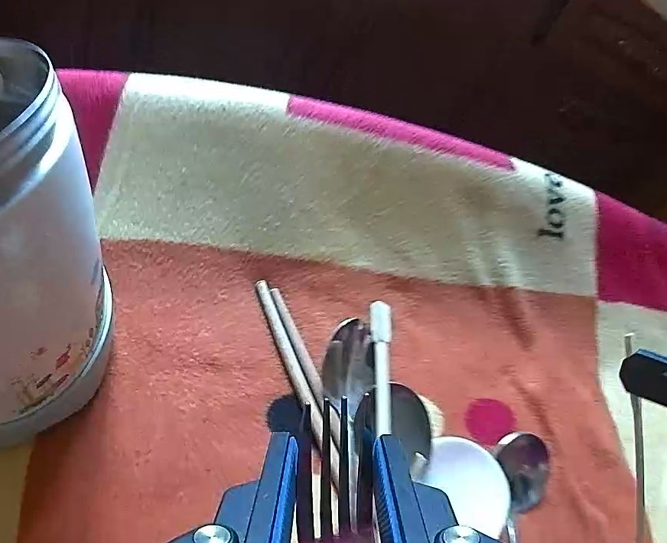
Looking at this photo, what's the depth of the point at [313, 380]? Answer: 0.212 m
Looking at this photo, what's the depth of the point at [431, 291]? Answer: 0.276 m
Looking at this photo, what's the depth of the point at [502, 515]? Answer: 0.185 m
